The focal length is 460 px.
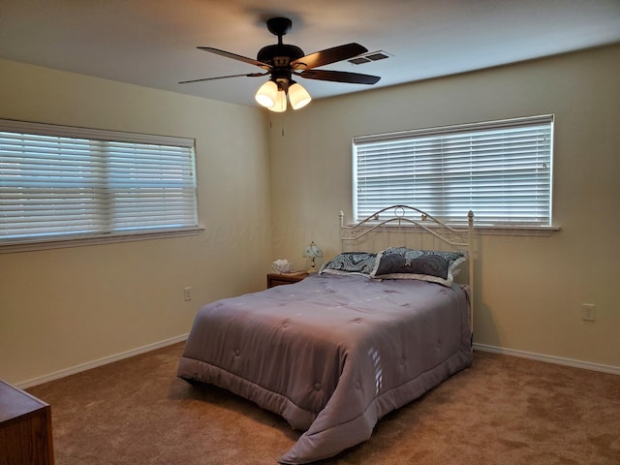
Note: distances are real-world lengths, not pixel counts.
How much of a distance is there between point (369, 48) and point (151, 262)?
8.68ft

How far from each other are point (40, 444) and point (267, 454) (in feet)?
3.62

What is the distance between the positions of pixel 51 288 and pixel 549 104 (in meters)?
4.13

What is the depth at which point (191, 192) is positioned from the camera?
459cm

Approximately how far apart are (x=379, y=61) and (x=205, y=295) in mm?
2806

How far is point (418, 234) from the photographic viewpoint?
14.1 ft

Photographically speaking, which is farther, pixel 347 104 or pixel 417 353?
pixel 347 104

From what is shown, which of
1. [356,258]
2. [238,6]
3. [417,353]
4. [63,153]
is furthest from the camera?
[356,258]

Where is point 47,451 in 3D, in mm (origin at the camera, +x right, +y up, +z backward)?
(-1048, -877, -1843)

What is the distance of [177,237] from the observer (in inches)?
175

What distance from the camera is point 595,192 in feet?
11.2

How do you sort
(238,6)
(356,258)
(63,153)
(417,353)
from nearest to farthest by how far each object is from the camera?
(238,6), (417,353), (63,153), (356,258)

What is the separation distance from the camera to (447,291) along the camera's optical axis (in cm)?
354

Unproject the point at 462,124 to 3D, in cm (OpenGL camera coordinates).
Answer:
(132, 94, -400)

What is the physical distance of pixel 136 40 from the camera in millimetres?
2932

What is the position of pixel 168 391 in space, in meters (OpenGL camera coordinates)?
(-1.01, -1.13, -3.28)

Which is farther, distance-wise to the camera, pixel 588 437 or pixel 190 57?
pixel 190 57

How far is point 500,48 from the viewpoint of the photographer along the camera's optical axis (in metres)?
3.28

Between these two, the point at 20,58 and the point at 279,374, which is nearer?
the point at 279,374

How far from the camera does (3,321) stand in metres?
3.34

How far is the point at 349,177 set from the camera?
4.76 metres

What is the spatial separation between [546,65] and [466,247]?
5.14 feet

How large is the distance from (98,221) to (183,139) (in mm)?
1150
